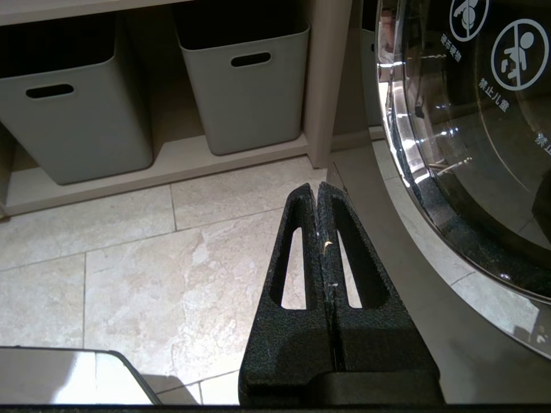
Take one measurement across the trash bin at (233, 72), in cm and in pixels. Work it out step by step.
Physical size ≈ 23.1 cm
Edge pixels: (191, 81), (306, 58)
Size in the image = √((306 - 191)² + (81 - 58)²) = 117 px
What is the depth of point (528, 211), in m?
0.31
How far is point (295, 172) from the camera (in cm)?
92.7
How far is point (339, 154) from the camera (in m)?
0.71
